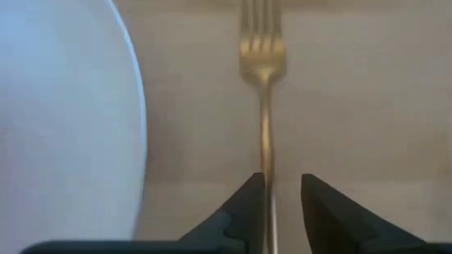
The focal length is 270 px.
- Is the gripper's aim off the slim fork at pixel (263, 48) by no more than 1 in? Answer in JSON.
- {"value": false}
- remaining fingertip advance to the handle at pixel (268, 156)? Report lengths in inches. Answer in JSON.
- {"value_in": 1.1}
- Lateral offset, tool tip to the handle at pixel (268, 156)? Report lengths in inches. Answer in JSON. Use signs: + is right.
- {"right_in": -0.3}
